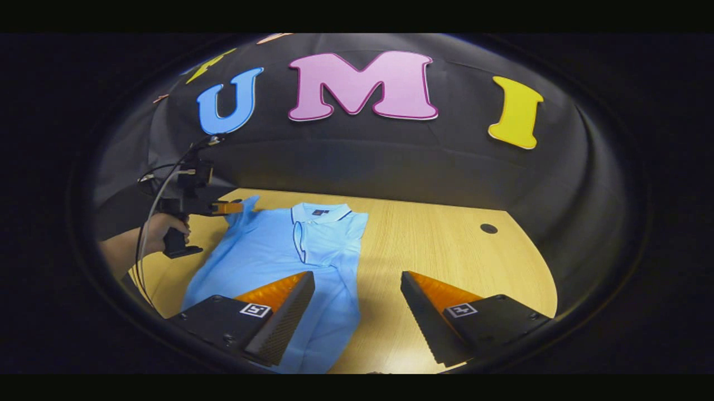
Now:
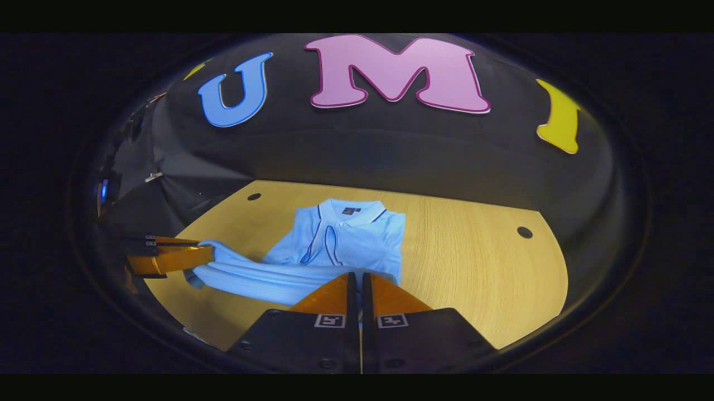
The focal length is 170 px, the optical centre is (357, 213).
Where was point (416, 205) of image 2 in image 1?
[380, 207]
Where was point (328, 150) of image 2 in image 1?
[301, 158]
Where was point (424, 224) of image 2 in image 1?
[385, 222]
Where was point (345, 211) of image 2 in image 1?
[314, 213]
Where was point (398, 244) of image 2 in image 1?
[358, 237]
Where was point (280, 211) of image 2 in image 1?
[258, 213]
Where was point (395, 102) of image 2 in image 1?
[355, 114]
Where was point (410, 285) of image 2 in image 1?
[368, 273]
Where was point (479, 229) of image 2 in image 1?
[443, 225]
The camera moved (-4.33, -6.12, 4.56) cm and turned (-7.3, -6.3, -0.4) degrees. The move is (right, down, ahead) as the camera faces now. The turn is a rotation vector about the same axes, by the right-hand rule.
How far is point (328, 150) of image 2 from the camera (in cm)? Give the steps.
Same point in image 1: (301, 158)
Lens distortion: too large to triangulate
Estimated depth ≈ 43.3 cm
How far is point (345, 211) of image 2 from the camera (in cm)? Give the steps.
Same point in image 1: (314, 213)
Lens distortion: small
Corrected for the turn = (314, 213) rotated by (7.3, 6.3, 0.4) degrees = (333, 191)
Shift in y = 191 − 211 = -20 px
Pixels from centre = 191 − 213 = -22 px
Depth = (focal length × move down − pixels from centre × move ahead) ÷ shift = (170 × (-6.12) − (-22) × 4.56) ÷ (-20) = (-1040.4 − (-100.32)) ÷ (-20) = -940.08 ÷ (-20) = 47.0 cm
